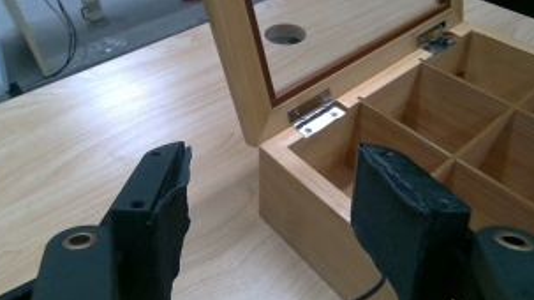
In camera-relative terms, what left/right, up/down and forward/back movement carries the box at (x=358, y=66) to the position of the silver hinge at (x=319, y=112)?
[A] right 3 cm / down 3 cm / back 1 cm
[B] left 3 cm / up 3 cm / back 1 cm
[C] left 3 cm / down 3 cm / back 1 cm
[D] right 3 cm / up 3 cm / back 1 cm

C

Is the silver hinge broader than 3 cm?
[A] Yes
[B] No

B

